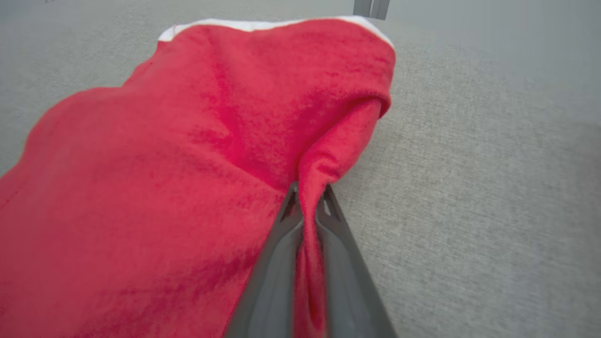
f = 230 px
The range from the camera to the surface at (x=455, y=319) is 9.2 cm.
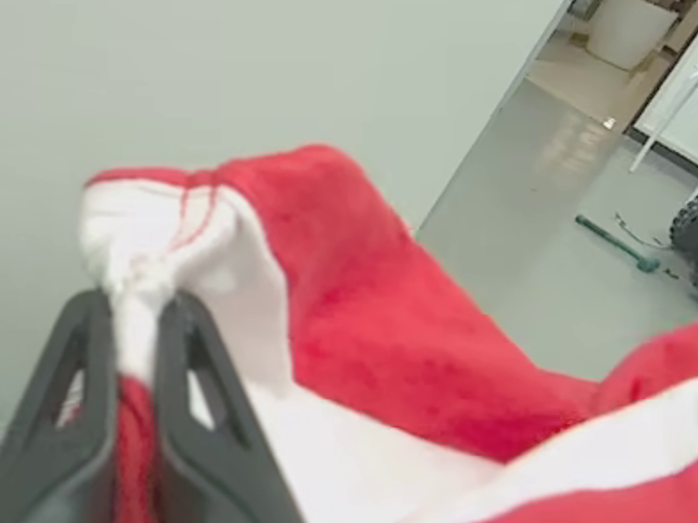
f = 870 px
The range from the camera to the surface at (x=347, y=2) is 83.5 cm.
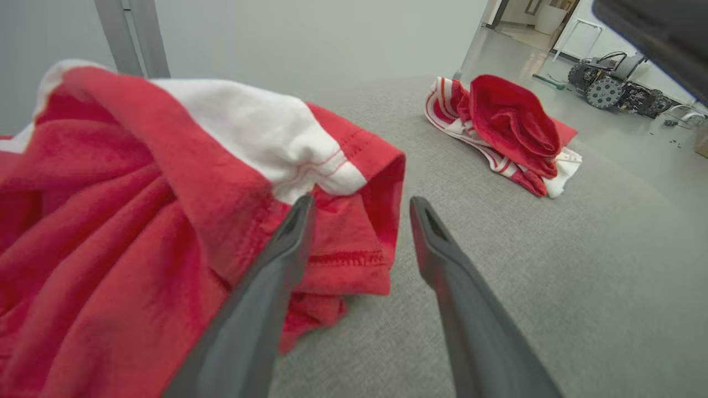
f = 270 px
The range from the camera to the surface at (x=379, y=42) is 73.3 cm.
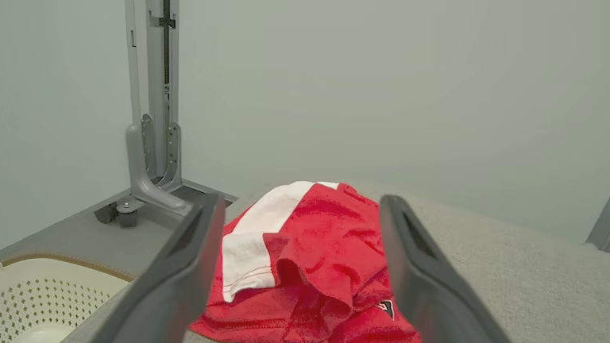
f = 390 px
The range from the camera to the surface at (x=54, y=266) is 64.6 cm.
